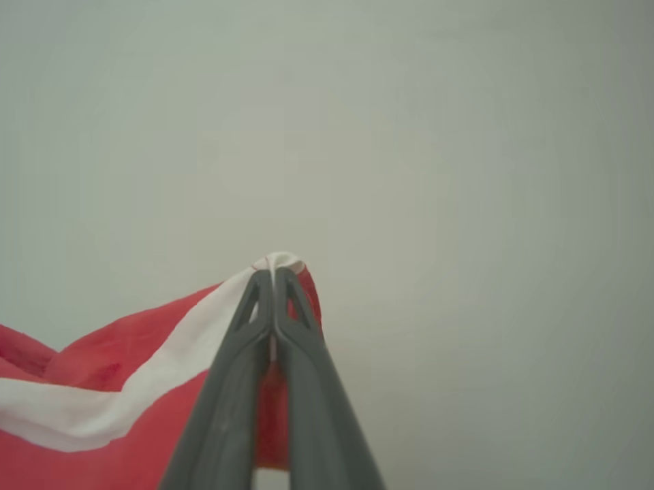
Report the depth value at the point at column 150, row 70. Measure in m.
Answer:
Approx. 0.404 m.
Which of the point at column 153, row 105 or the point at column 531, row 170 is the shorter distance from the camera?
Answer:
The point at column 531, row 170.
What's the 3D distance the point at column 408, row 372 to the point at column 584, row 373 in m?
Answer:
Approx. 0.164 m.
Let me know the depth of the point at column 467, row 386. Measure in m.
Answer:
Approx. 0.376 m.
How far is the point at column 584, row 373 from where the picture was taken in m?
Answer:
Approx. 0.340 m.
Does the point at column 505, row 162 fall at a range of less than 0.28 m from the camera? Yes or no?
Answer:
No.
